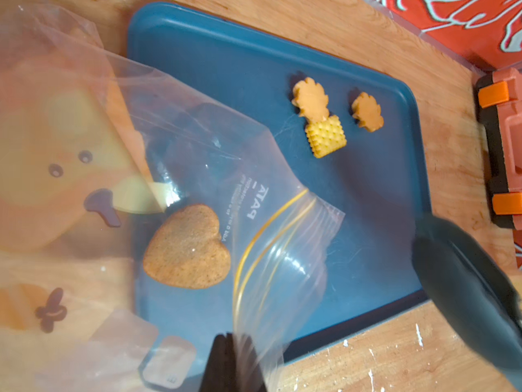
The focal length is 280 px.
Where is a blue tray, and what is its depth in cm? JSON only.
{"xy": [238, 63], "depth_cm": 24.6}
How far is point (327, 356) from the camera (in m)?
0.265
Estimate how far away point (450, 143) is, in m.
0.454
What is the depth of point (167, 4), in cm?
20.6
